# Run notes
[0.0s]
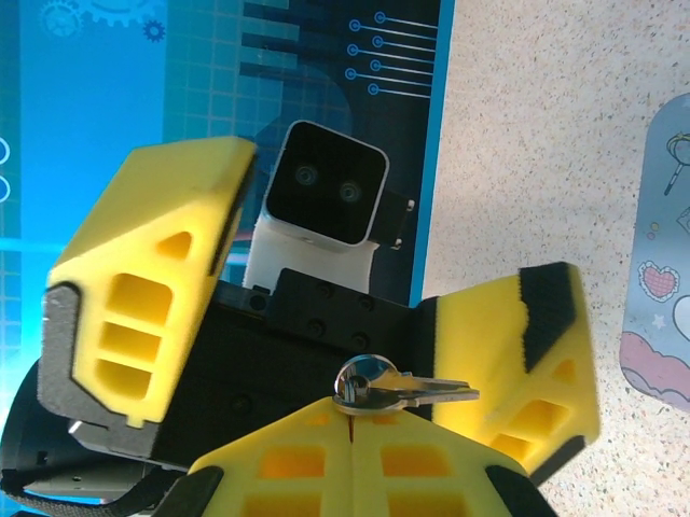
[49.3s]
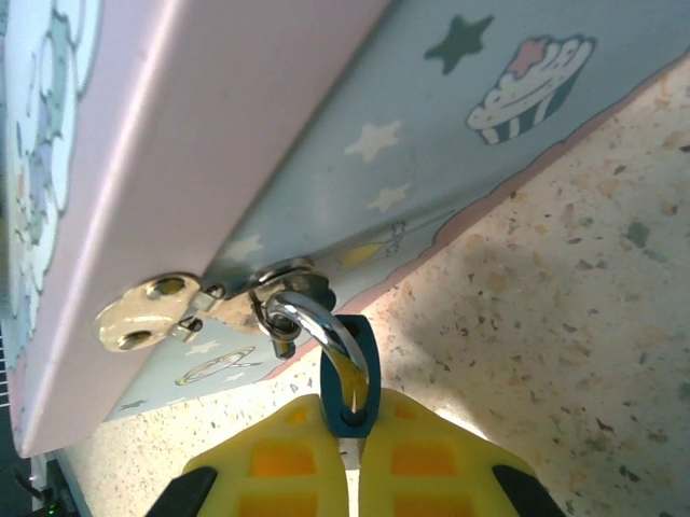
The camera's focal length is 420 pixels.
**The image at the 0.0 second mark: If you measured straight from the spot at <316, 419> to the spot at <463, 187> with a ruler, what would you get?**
approx. 19.6 inches

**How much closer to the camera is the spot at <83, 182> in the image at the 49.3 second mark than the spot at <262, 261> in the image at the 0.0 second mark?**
4.9 inches

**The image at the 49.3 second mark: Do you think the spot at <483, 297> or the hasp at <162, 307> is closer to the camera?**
the hasp at <162, 307>

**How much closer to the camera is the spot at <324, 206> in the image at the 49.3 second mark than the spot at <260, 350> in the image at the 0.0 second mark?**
2.9 inches

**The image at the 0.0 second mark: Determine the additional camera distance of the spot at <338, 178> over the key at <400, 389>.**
approx. 3.4 inches

